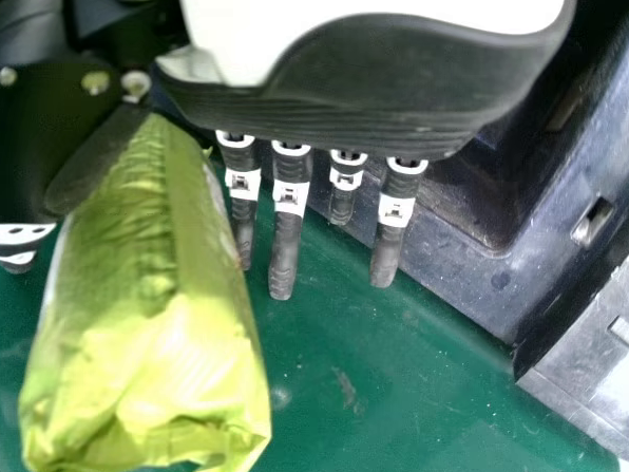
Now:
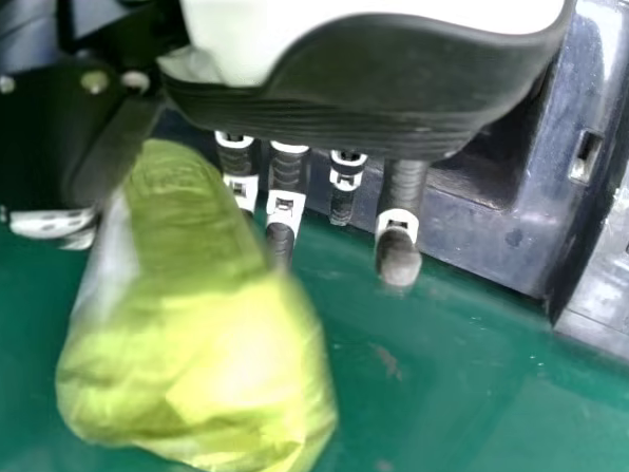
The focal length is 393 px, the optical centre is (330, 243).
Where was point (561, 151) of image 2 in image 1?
[571, 209]
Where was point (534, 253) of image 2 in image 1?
[516, 300]
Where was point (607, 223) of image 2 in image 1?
[597, 298]
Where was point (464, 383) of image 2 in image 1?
[416, 426]
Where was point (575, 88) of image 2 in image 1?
[603, 148]
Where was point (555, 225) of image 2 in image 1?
[544, 279]
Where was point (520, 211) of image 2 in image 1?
[513, 257]
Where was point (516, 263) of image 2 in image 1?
[496, 306]
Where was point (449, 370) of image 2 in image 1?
[404, 408]
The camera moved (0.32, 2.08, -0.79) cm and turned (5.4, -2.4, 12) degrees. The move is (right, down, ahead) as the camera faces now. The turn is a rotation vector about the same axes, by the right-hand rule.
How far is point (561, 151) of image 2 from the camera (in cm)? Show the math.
Same point in image 1: (571, 209)
Lens distortion: too large to triangulate
Depth by eye ≈ 17.7 cm
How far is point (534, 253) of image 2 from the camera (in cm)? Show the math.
Same point in image 1: (516, 300)
Lens distortion: too large to triangulate
Depth by eye ≈ 19.8 cm
